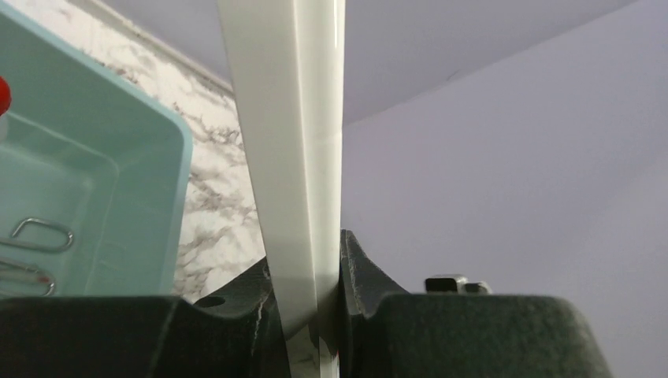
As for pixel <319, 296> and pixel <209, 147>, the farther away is pixel <209, 147>.
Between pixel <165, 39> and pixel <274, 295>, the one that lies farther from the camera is pixel <165, 39>.
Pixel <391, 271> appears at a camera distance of 83 cm.
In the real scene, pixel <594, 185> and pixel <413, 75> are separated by 44 cm, point to point.
